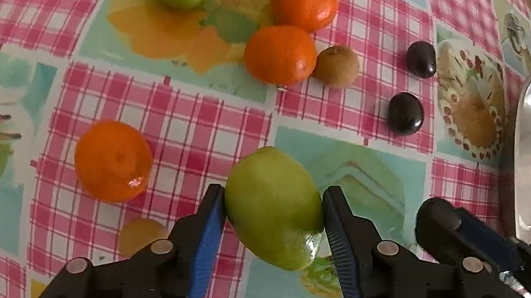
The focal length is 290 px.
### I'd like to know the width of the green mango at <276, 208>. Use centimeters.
Looks like 3.7cm.

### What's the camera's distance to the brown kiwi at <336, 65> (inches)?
6.1in or so.

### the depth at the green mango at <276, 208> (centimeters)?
Close to 10.2cm.

